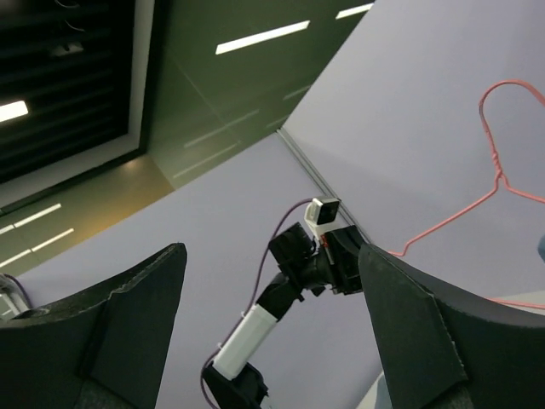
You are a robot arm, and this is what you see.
point column 287, row 369 depth estimate = 105.1cm.
point column 71, row 232 distance from viewpoint = 235.8cm.
range to point column 263, row 240 = 118.6cm.
est. distance point column 247, row 239 to point column 287, row 369 = 43.6cm.
farther from viewpoint point column 247, row 239 vs point column 484, row 311 = Point column 247, row 239.
point column 117, row 54 depth (from camera) = 186.7cm.
